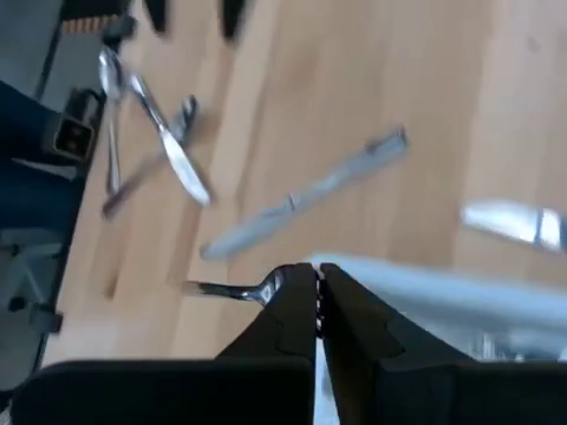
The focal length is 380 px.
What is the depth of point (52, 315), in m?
0.447
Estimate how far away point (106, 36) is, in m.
0.493
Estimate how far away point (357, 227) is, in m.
0.316
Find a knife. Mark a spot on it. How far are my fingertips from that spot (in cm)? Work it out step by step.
Where the fingertips would meet: pixel (311, 281), depth ≈ 10.9 cm
Knife: pixel (559, 231), depth ≈ 25.5 cm
Ahead = object depth − fingertip depth = 25.5 − 10.9 = 14.6 cm
Right of the fingertips ≈ 18.1 cm
Down from the fingertips ≈ -0.8 cm
Straight-line distance = √(ahead² + right² + down²) = √(14.6² + 18.1² + (-0.8)²) = 23.3 cm
